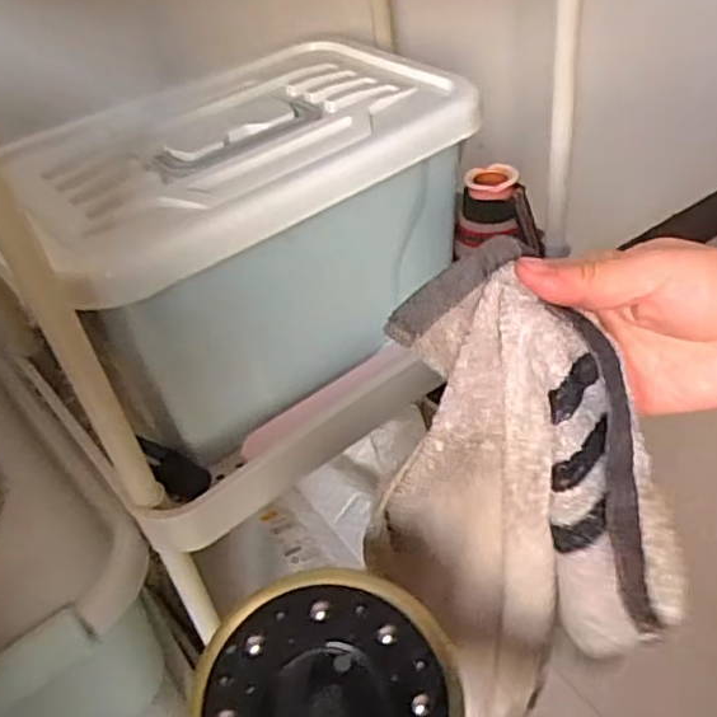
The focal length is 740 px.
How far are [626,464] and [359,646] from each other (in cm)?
11.8

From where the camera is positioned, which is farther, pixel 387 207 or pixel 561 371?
pixel 387 207

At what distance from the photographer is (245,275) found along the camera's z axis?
1.429 feet

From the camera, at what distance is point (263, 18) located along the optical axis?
1.864 feet

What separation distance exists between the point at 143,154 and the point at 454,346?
242 mm

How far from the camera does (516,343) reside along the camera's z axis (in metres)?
0.280

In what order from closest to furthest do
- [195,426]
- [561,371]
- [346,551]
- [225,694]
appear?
[225,694]
[561,371]
[195,426]
[346,551]

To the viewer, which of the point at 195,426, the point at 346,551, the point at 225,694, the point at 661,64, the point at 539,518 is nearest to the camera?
the point at 225,694

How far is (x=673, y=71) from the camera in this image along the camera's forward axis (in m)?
1.497

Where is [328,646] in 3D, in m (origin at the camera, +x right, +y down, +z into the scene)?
(-0.010, 0.098, 0.252)

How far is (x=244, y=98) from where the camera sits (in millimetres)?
477

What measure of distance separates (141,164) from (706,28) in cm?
136.5

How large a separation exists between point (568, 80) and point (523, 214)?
11.3cm

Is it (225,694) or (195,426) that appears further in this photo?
(195,426)

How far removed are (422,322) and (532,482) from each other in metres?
0.079

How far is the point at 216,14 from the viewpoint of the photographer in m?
0.556

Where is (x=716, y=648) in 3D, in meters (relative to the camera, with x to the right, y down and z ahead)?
(0.346, 0.281, 0.700)

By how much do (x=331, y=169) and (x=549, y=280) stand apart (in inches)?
6.75

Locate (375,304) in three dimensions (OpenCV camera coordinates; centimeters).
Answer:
(1.2, -3.7, 50.5)

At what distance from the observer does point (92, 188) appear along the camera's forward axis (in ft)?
1.336

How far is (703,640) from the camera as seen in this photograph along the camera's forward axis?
0.704 m

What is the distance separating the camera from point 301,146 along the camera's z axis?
0.422m

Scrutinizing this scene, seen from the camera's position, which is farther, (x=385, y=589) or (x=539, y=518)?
(x=539, y=518)
